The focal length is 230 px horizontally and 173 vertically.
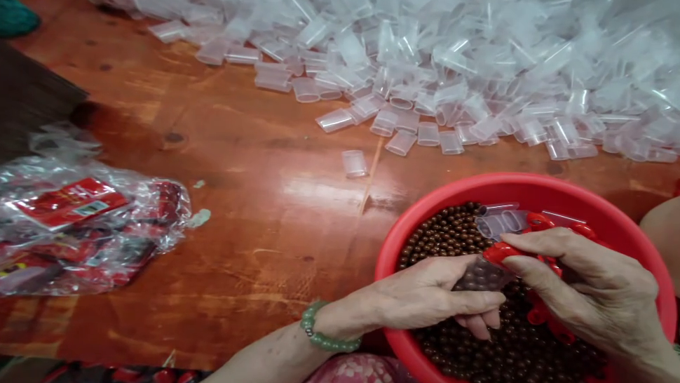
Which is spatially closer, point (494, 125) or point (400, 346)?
point (400, 346)

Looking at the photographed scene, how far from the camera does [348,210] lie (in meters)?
0.355

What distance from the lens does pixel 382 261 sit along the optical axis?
208mm

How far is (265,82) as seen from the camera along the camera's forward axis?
1.517 feet

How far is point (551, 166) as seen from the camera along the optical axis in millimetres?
350

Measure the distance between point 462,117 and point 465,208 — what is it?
239 millimetres

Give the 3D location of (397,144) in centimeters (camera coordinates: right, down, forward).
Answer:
(9.7, -10.3, 38.9)

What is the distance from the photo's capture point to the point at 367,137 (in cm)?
41.2

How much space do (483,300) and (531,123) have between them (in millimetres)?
420

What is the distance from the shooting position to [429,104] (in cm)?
40.2

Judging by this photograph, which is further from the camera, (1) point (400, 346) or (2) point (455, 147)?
(2) point (455, 147)

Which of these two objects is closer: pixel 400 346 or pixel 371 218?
pixel 400 346

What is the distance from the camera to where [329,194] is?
1.219ft

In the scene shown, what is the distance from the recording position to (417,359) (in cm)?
16.3

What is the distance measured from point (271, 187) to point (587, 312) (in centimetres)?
39.7

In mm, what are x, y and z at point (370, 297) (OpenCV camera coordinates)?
(20, 100, 148)

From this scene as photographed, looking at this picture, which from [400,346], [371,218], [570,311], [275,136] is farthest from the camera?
[275,136]

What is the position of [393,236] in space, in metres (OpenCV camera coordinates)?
(0.053, 0.060, 0.218)

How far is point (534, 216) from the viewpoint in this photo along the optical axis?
0.756 feet

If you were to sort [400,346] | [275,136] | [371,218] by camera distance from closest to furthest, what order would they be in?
[400,346], [371,218], [275,136]

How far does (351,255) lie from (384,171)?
18.6 centimetres

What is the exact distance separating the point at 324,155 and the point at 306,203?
11.1cm

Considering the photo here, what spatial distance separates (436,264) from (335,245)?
0.661 feet
